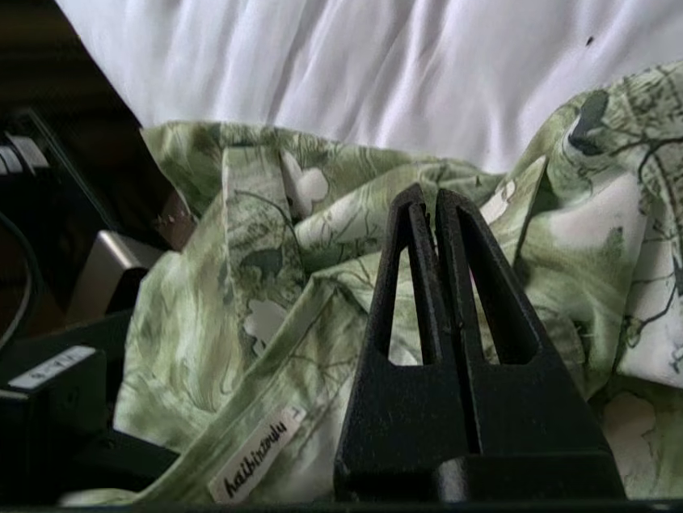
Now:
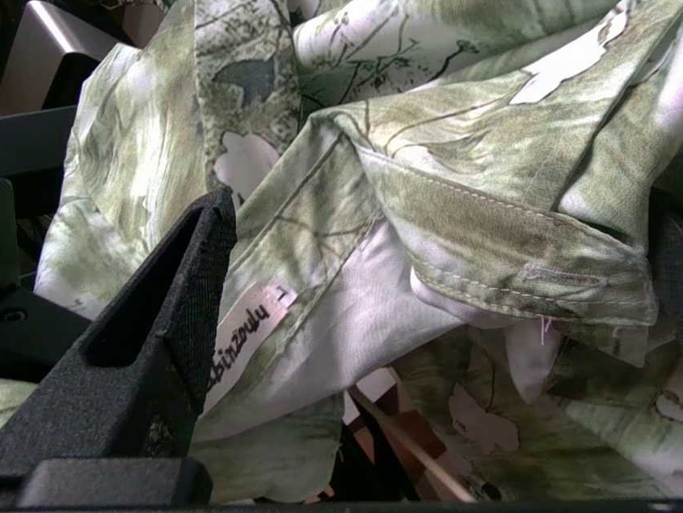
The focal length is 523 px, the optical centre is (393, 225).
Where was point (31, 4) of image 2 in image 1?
[100, 234]
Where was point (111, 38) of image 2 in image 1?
[160, 251]
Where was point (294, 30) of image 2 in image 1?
[295, 226]
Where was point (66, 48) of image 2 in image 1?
[126, 264]
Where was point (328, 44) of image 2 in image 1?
[320, 234]
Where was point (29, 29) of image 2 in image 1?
[98, 254]
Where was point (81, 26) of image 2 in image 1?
[138, 246]
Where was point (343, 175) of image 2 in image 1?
[338, 319]
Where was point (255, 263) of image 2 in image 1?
[276, 391]
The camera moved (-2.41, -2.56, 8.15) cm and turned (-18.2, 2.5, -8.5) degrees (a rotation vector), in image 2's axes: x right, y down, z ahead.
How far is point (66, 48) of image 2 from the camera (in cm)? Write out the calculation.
Same point in image 1: (126, 264)
Lens distortion: small
Corrected for the turn = (126, 264) rotated by (18.2, -2.5, 8.5) degrees = (95, 49)
Shift in x = 95 - 66 = 29 px
Pixels from centre = 95 - 393 = -298 px
Depth = (focal length * move right - pixels from centre * move ahead) / shift = (523 * (-2.41) - (-298) * 8.15) / 29 = (-1260.43 - (-2428.7)) / 29 = 1168.27 / 29 = 40.3 cm
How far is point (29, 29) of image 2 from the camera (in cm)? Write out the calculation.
Same point in image 1: (98, 254)
Lens distortion: small
Corrected for the turn = (98, 254) rotated by (18.2, -2.5, 8.5) degrees = (64, 33)
Shift in x = 64 - 29 = 35 px
Pixels from centre = 64 - 393 = -329 px
Depth = (focal length * move right - pixels from centre * move ahead) / shift = (523 * (-2.41) - (-329) * 8.15) / 35 = (-1260.43 - (-2681.35)) / 35 = 1420.92 / 35 = 40.6 cm
